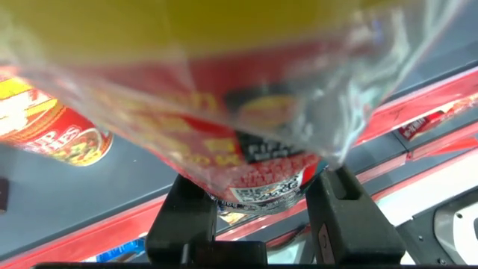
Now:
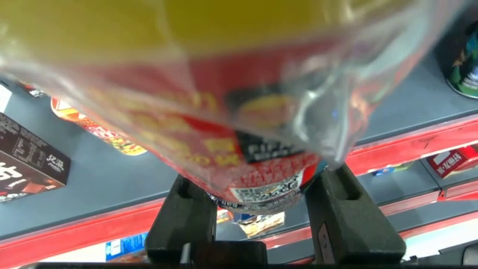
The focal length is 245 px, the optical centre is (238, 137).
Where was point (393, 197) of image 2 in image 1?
[366, 165]
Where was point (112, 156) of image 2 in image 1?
[59, 169]
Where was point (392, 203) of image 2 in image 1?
[366, 171]
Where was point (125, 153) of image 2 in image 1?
[75, 164]
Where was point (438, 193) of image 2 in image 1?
[405, 155]
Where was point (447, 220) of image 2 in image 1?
[414, 177]
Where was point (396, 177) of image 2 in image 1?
[367, 145]
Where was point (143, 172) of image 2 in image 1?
[99, 184]
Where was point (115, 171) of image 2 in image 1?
[65, 186]
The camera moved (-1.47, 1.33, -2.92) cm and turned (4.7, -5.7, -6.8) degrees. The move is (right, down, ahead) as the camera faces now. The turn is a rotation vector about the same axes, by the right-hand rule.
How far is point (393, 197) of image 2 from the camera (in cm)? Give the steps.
Same point in image 1: (366, 165)
Lens distortion: small
Corrected for the turn = (366, 165) rotated by (-4.7, 5.7, 6.8) degrees = (395, 206)
Disparity in y = 206 - 197 = 9 px, too small to triangulate
Estimated depth: about 63.4 cm
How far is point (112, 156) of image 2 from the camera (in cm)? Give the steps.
Same point in image 1: (59, 169)
Lens distortion: small
Corrected for the turn = (59, 169) rotated by (-4.7, 5.7, 6.8) degrees = (89, 168)
Disparity in x = 89 - 112 = -23 px
Pixels from centre = 89 - 238 = -149 px
Depth = (focal length * move right - pixels from centre * move ahead) / disparity = (245 * (-1.47) - (-149) * (-2.92)) / (-23) = (-360.15 - 435.08) / (-23) = -795.23 / (-23) = 34.6 cm
